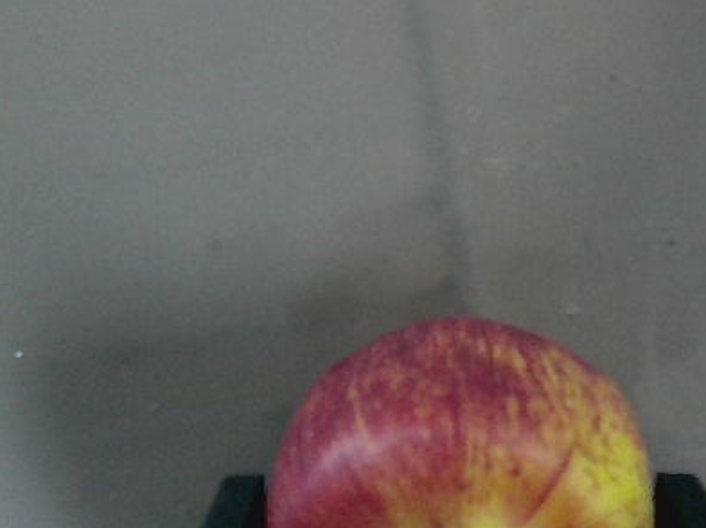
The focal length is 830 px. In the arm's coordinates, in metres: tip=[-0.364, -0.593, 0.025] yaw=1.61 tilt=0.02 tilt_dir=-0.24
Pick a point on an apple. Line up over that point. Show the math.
Apple: at (458, 485)
Going straight down, the gripper lands at: (466, 500)
Offset right in the image ≈ -0.003 m
Offset up in the image ≈ 0.020 m
Image right, in the arm's axes = (cos(yaw), sin(yaw)) = (cos(1.61), sin(1.61)) = (-0.039, 0.999)
Image up, in the arm's axes = (-sin(yaw), cos(yaw)) = (-0.999, -0.039)
Move = offset right * image right + offset up * image up = -0.003 * (-0.039, 0.999) + 0.020 * (-0.999, -0.039) = (-0.020, -0.004) m
Target = tip + move = (-0.364, -0.593) + (-0.020, -0.004) = (-0.384, -0.597) m
Length of the move = sqrt((-0.020)^2 + (-0.004)^2) = 0.02040 m
Lined up before the move (within 0.02 m)? 0.02040 >= 0.02, so no
